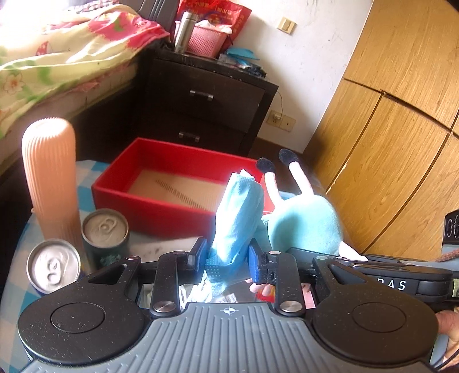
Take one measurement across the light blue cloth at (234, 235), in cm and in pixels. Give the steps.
Actual span ≈ 2.2 cm
Endpoints: (215, 228), (249, 241)
Apparent span = sqrt((249 - 215)^2 + (241 - 228)^2) = 36 px
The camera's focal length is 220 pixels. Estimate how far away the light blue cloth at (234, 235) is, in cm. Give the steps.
Depth = focal length * actual span / apparent span = 220 * 2.2 / 36 = 13.4 cm
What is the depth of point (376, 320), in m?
0.045
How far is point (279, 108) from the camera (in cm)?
119.6
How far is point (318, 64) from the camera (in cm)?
101.1
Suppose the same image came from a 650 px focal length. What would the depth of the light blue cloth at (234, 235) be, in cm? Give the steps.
Depth = focal length * actual span / apparent span = 650 * 2.2 / 36 = 39.7 cm
